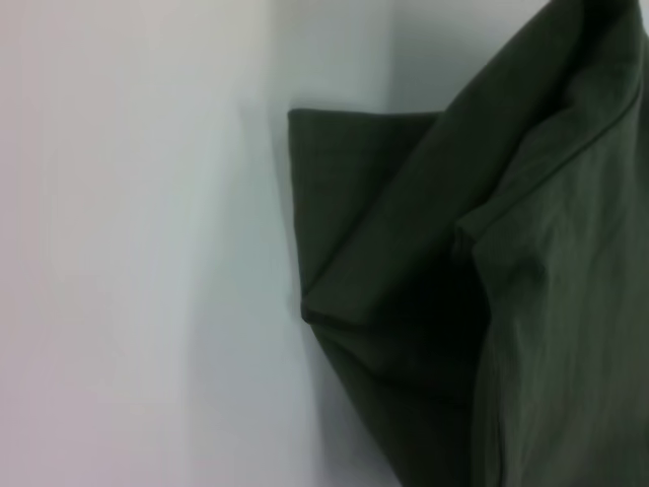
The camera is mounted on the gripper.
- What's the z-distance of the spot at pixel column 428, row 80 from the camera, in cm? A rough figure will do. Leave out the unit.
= 24
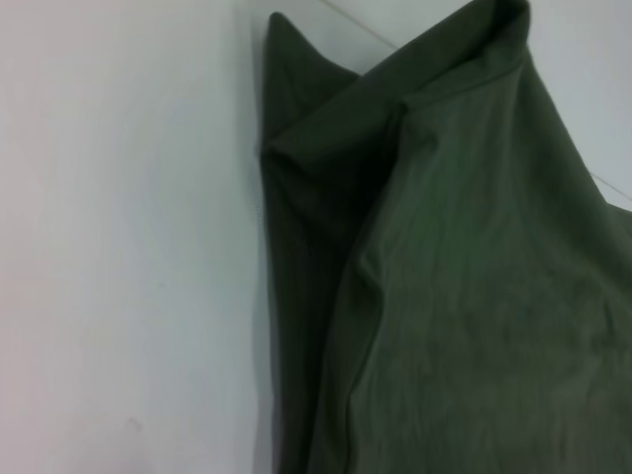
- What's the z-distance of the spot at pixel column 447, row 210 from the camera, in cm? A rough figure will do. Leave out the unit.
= 30
